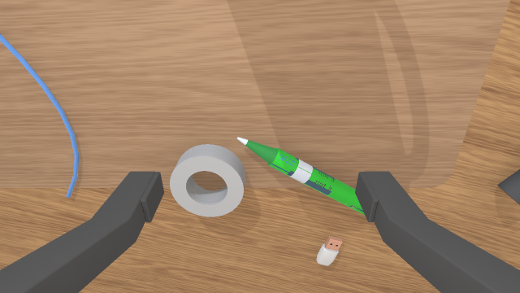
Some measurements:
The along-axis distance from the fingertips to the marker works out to 9.7 cm.
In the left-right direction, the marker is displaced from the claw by 3.5 cm to the right.
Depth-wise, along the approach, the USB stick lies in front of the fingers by 10.1 cm.
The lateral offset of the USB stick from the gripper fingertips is 6.3 cm to the right.
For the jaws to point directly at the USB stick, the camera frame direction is down.
